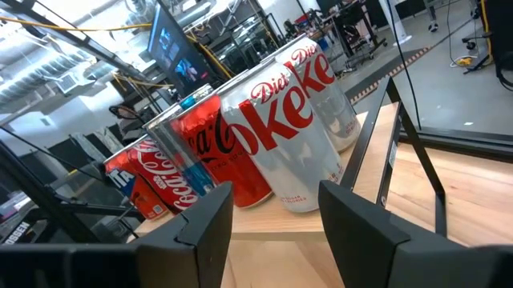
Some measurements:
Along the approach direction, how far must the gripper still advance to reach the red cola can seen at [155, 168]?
approximately 0.216 m
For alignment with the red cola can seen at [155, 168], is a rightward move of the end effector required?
nope
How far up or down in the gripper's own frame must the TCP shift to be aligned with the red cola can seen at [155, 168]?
down 0.094 m
